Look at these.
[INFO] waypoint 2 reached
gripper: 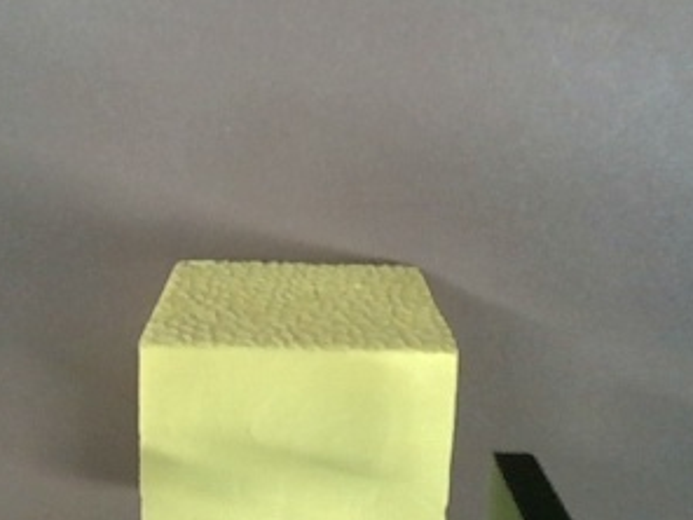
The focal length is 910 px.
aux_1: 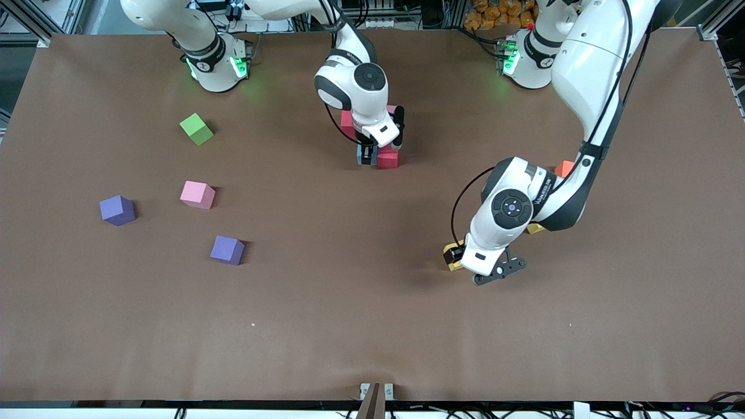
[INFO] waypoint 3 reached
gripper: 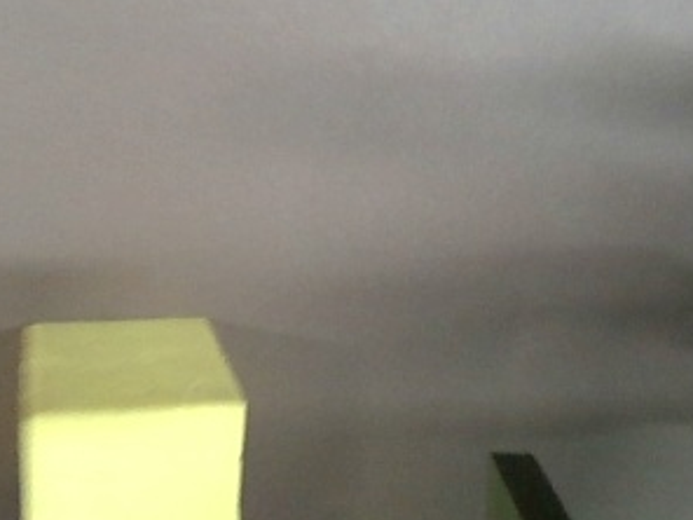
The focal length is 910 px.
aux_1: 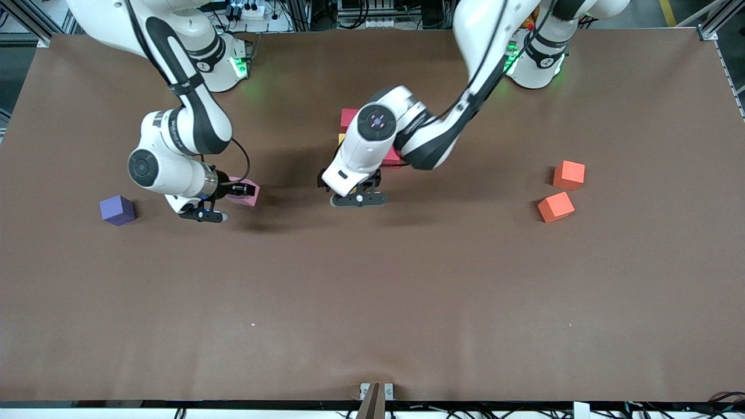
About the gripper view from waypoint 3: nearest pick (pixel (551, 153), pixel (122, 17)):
Pixel (122, 17)
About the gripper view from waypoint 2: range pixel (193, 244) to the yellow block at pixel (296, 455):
6.9 centimeters
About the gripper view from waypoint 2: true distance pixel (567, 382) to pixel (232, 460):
10.0 centimeters
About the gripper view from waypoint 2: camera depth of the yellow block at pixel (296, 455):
17.5 centimeters
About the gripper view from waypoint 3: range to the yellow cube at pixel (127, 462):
24.3 centimeters
